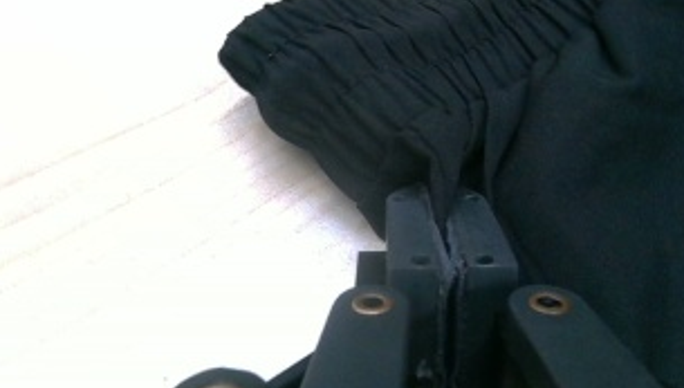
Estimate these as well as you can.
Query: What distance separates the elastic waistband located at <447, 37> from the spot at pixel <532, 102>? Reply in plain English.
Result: Straight-line distance, the elastic waistband located at <447, 37> to the spot at pixel <532, 102>: 3 cm.
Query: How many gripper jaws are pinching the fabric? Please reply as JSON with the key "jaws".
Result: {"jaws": 2}
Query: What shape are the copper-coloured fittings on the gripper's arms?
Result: Round, like small rings
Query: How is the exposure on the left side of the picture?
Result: It is very bright, with the pale surface there nearly washed out to white.
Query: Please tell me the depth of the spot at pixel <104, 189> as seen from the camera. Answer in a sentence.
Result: The spot at pixel <104, 189> lies at roughly 13 cm from the camera.
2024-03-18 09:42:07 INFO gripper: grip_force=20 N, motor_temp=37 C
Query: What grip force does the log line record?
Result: 20 N
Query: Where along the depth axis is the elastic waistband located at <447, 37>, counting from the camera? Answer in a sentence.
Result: The camera's distance to the elastic waistband located at <447, 37> comes out to 14 cm.
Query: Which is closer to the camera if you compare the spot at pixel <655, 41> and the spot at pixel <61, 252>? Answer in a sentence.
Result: Depth-wise, of the spot at pixel <655, 41> and the spot at pixel <61, 252>, the nearer is the spot at pixel <61, 252>.
